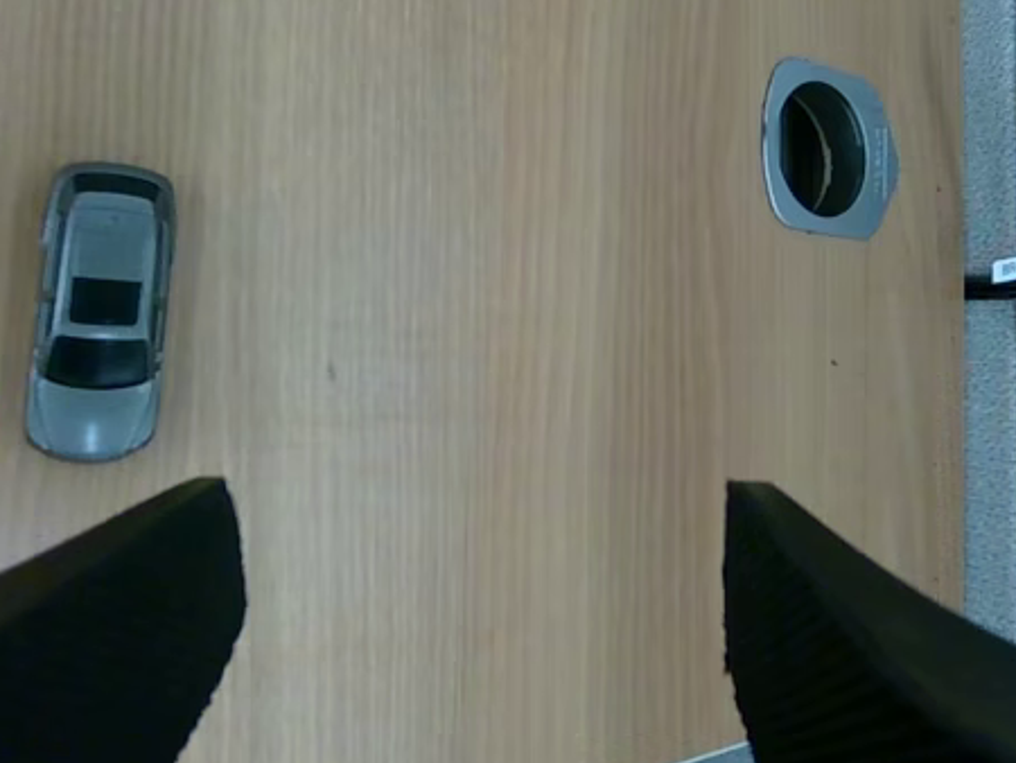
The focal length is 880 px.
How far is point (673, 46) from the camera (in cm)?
32.2
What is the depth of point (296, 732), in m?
0.232
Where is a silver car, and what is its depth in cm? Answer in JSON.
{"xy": [98, 305], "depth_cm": 19.1}
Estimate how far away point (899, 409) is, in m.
0.390
